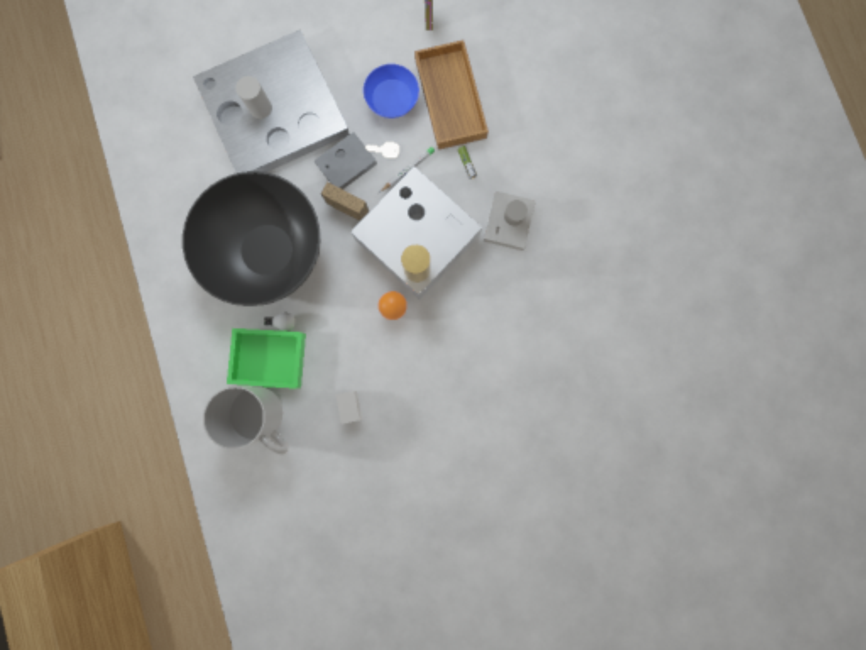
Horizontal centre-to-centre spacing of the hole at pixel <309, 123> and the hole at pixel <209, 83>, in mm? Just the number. 169
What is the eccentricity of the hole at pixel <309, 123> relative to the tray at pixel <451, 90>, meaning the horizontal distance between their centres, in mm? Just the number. 224
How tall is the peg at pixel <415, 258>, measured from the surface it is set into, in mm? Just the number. 64
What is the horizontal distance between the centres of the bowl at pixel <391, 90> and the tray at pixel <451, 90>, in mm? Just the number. 92
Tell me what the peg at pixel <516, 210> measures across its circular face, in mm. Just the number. 32
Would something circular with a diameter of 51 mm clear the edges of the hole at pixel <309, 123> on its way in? no
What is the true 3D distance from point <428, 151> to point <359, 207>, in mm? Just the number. 148
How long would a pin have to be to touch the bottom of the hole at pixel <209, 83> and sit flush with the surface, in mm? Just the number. 7
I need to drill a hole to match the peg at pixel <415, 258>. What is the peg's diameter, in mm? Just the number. 39
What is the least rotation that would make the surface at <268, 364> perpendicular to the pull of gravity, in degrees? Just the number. 0
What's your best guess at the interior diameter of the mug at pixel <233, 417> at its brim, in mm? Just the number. 78
